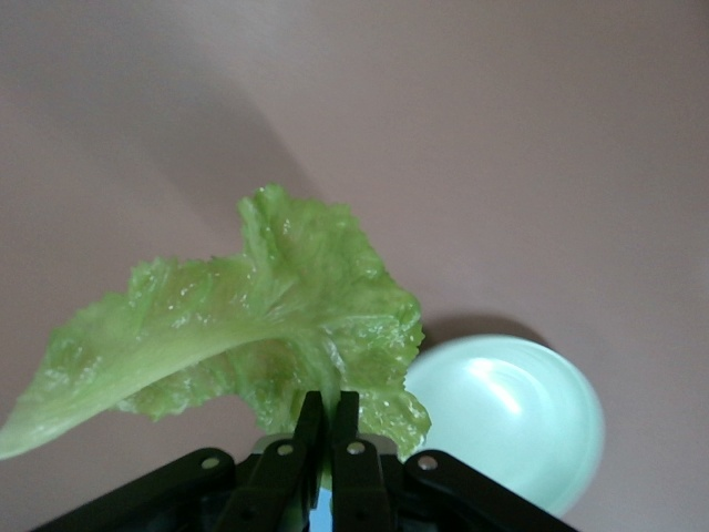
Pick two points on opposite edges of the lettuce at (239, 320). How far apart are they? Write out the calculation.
Real span ≈ 12.7 cm
Opposite edges: (68, 322), (419, 319)
Span in pixels = √((419 - 68)² + (322 - 319)²) = 351 px
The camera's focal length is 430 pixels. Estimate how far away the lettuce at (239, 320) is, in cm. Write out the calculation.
Depth = focal length × real span / span in pixels = 430 × 12.7 / 351 = 15.6 cm
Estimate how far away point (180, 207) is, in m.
0.324
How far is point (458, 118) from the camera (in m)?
0.323
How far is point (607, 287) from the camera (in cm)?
36.1
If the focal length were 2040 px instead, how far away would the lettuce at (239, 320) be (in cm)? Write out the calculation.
Depth = focal length × real span / span in pixels = 2040 × 12.7 / 351 = 73.8 cm
